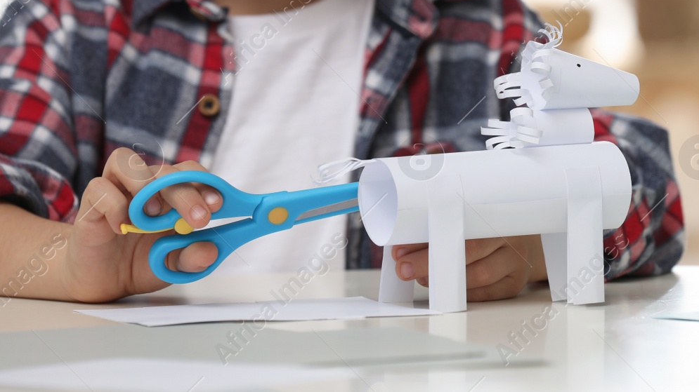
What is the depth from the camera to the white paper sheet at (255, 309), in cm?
187.8
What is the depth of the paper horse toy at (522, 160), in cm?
190.6
